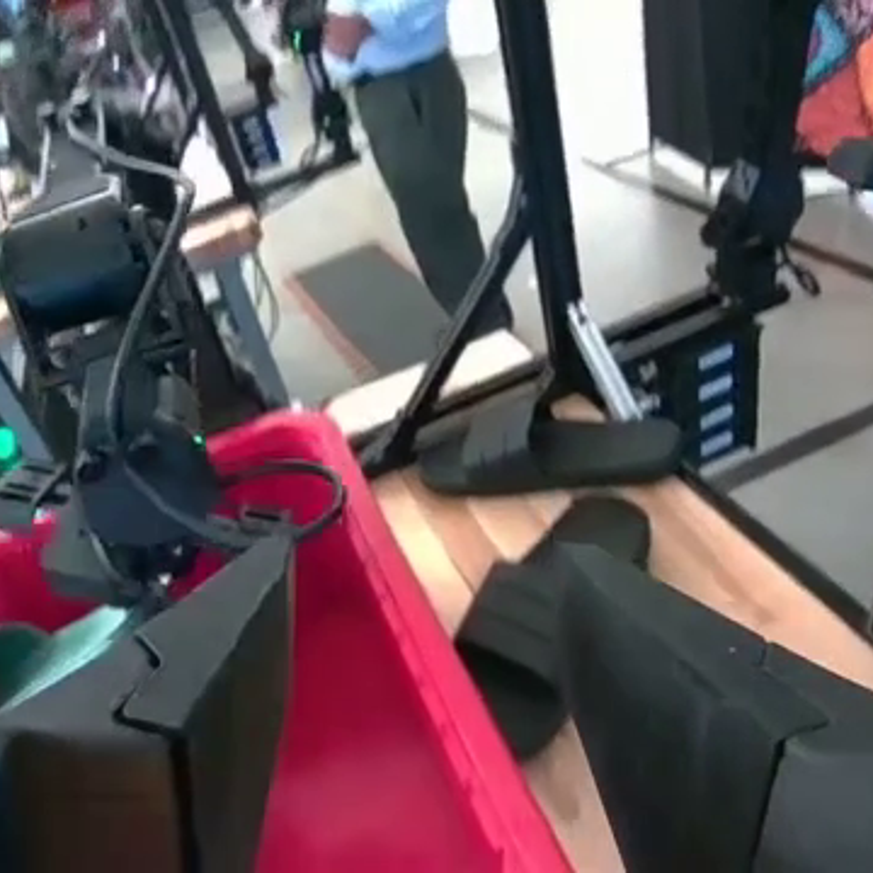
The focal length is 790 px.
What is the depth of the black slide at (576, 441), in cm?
79.3
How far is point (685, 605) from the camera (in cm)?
8.1
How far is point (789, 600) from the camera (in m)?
0.597
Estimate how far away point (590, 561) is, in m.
0.095
